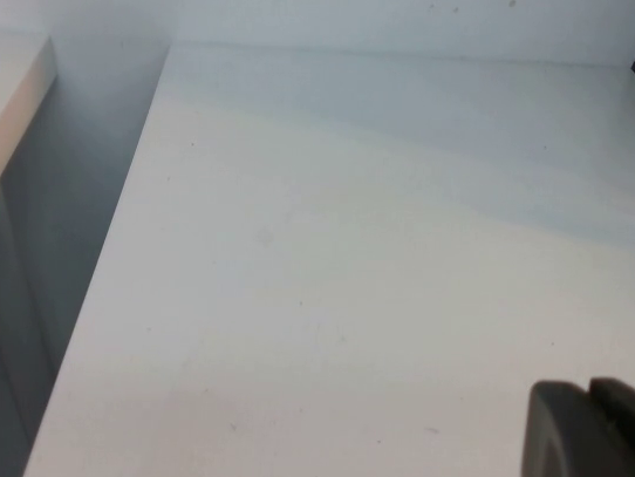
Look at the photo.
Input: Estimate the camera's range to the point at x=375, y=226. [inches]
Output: 16.8 inches
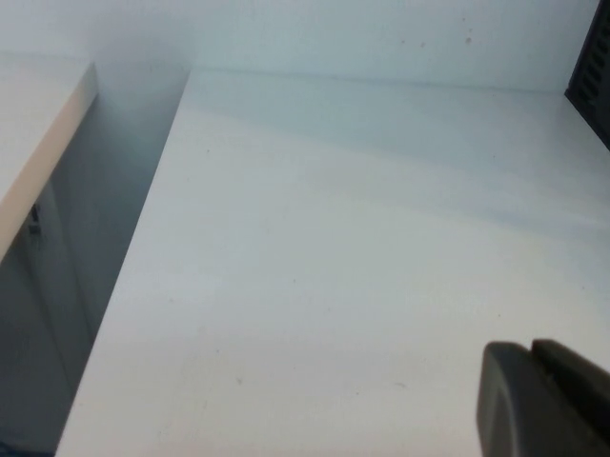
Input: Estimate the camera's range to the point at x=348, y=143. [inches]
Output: 20.6 inches
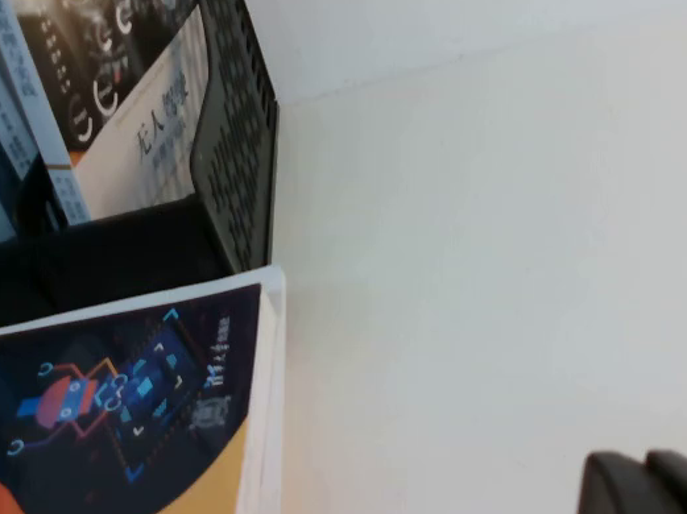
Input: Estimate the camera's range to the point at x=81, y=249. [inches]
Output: 13.7 inches
